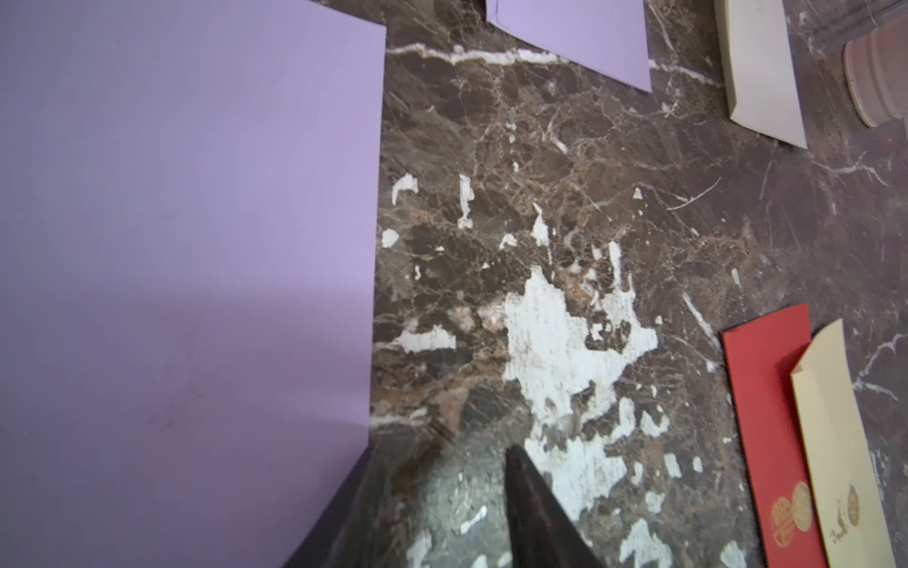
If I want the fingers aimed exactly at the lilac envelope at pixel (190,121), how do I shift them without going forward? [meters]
Left by 0.070 m, up by 0.086 m
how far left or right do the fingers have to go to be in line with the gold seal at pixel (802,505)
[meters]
Right by 0.223 m
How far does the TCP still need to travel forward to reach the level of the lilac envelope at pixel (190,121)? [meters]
0.035 m
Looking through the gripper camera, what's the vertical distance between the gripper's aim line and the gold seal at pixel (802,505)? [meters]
Down by 0.117 m
